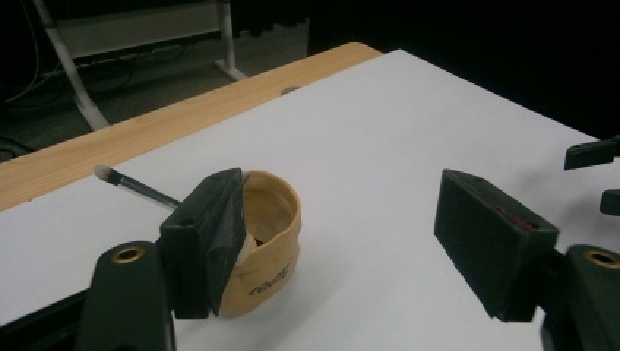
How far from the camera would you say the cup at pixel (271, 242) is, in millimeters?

195 millimeters.

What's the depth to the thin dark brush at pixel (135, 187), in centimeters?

Depth: 17.5 centimeters.

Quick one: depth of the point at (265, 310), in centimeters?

24.1 centimeters.

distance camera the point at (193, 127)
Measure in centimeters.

41.7 centimeters from the camera.

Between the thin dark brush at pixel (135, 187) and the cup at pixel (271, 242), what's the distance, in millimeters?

Looks like 83 millimeters.

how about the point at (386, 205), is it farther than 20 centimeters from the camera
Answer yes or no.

yes

